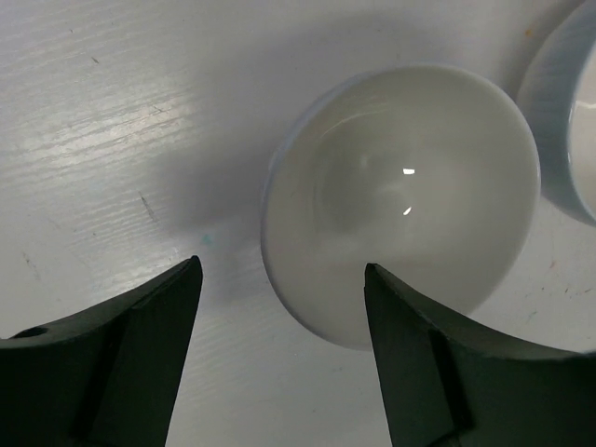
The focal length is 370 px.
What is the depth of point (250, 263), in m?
0.198
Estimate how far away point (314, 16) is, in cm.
16.8
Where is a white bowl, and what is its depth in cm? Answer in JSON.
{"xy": [406, 172], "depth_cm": 19.6}
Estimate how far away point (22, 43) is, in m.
0.149
